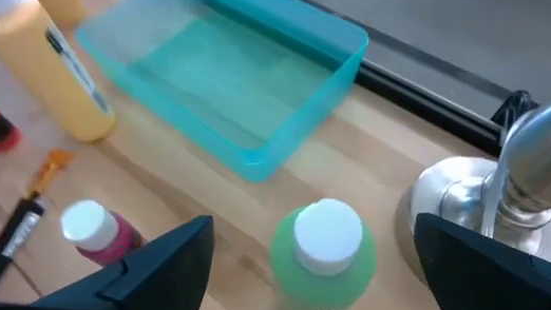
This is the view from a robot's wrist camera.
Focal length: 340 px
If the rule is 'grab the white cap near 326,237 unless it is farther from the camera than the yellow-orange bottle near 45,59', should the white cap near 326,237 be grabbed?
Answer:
yes
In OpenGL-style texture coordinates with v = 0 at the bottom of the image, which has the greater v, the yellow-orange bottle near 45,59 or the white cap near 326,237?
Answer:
the yellow-orange bottle
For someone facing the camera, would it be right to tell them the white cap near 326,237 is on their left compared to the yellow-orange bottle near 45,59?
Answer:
yes
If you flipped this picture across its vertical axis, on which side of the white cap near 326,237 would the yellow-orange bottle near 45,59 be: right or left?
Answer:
right
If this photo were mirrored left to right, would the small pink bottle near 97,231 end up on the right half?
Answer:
yes
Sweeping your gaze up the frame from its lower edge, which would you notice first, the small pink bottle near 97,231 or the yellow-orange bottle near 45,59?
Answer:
the small pink bottle
